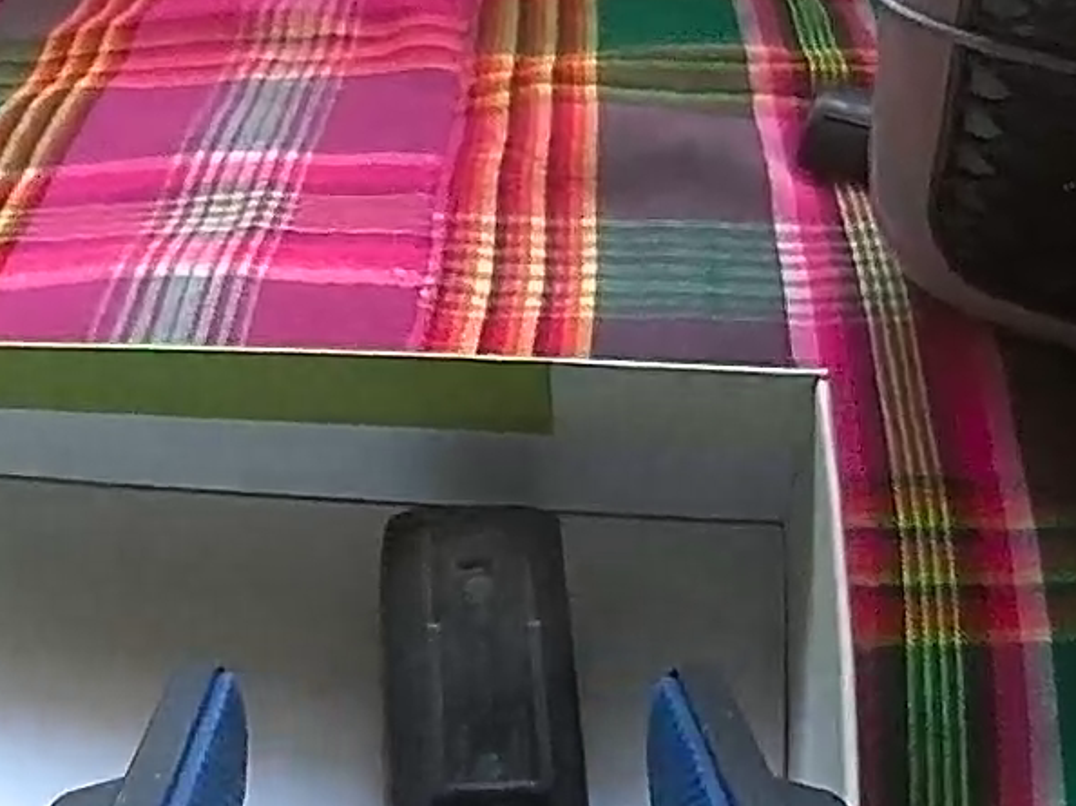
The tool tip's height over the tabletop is 25 mm.
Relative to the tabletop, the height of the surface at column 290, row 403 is 26 mm.
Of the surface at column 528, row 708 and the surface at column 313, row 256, the surface at column 313, row 256 is lower.
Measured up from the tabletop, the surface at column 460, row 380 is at 33 mm.
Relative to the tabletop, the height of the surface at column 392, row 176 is 0 mm.
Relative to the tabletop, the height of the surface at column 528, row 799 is 23 mm.
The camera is 146 mm above the tabletop.
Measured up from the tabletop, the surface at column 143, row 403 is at 24 mm.
